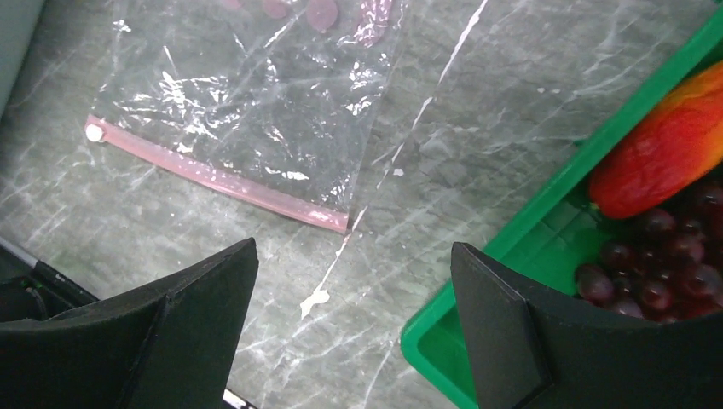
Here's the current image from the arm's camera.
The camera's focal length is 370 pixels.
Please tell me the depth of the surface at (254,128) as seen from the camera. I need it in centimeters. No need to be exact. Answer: Its depth is about 31 centimeters.
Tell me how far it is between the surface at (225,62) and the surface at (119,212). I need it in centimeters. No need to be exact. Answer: 17 centimeters or so.
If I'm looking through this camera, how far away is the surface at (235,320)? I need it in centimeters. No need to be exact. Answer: It's about 13 centimeters away.
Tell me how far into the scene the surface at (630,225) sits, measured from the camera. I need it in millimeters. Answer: It's about 259 millimeters away.
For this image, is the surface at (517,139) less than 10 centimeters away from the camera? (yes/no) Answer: no
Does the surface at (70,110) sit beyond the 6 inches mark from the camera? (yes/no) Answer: yes
